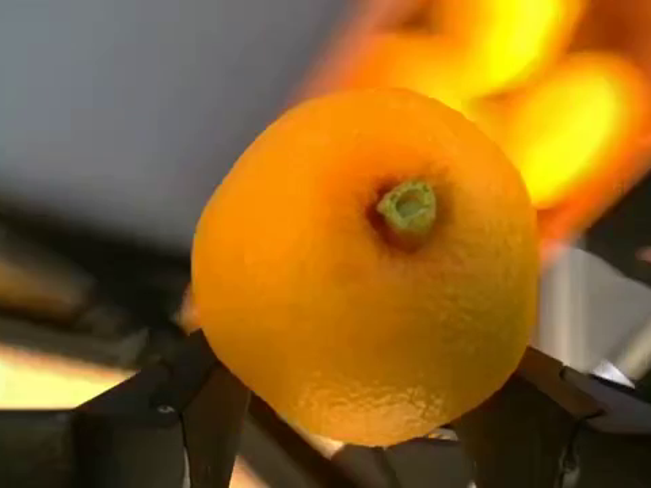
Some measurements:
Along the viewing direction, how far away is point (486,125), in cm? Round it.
Its depth is about 18 centimeters.
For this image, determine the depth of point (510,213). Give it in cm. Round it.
6 centimeters.
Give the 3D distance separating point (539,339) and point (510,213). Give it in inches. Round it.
Roughly 8 inches.
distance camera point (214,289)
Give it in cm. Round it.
Depth: 6 centimeters.
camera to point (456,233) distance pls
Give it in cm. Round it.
Looks like 6 centimeters.
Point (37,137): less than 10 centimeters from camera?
no
